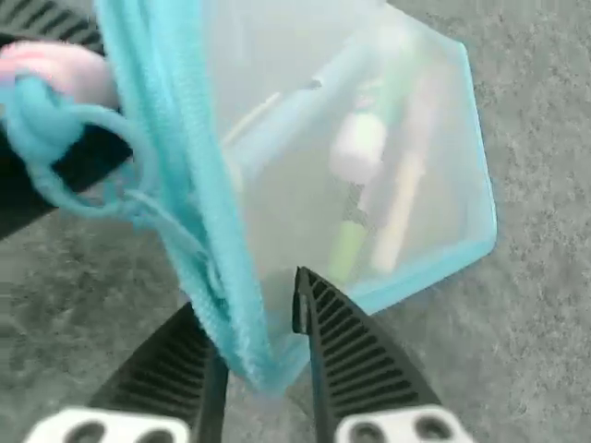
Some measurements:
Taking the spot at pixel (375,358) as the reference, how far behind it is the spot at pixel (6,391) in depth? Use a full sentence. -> The additional distance from the camera to the spot at pixel (6,391), beyond the spot at pixel (375,358), is 6.9 cm.
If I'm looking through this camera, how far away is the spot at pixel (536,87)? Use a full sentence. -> The distance between the lens and the spot at pixel (536,87) is 25.4 cm.
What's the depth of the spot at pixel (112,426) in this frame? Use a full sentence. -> The distance between the lens and the spot at pixel (112,426) is 7.2 cm.
